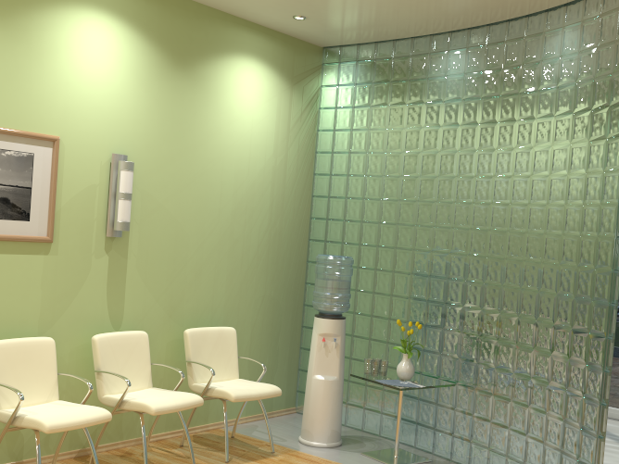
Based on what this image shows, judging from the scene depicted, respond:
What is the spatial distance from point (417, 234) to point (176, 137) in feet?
6.77

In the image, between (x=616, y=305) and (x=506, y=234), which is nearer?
(x=616, y=305)

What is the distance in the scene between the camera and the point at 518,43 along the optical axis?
19.5ft

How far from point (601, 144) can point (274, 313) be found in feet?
10.8

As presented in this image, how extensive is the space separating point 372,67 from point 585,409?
138 inches

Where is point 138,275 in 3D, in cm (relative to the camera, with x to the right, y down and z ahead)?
(-125, 32, 605)

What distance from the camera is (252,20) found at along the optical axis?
6755 mm

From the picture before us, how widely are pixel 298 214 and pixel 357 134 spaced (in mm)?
884

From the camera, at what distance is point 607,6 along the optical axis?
16.8 ft

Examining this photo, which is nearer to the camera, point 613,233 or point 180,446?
point 613,233

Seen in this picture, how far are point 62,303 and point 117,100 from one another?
145cm

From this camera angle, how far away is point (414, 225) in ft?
22.0

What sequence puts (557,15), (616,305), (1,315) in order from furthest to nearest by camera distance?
(557,15)
(1,315)
(616,305)

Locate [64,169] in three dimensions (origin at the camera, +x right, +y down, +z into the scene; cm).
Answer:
(-162, -41, 552)

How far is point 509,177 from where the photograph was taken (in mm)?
5933

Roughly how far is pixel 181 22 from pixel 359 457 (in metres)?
3.53

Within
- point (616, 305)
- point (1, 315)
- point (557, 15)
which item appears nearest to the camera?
point (616, 305)

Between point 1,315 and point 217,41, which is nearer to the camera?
point 1,315

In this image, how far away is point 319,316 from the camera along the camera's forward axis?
21.2 feet

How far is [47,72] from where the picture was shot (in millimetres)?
5382

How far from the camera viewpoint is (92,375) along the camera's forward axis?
19.0ft

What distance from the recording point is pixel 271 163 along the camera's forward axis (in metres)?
7.08

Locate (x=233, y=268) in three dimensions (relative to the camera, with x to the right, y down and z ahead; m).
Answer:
(-0.62, 0.30, 6.81)
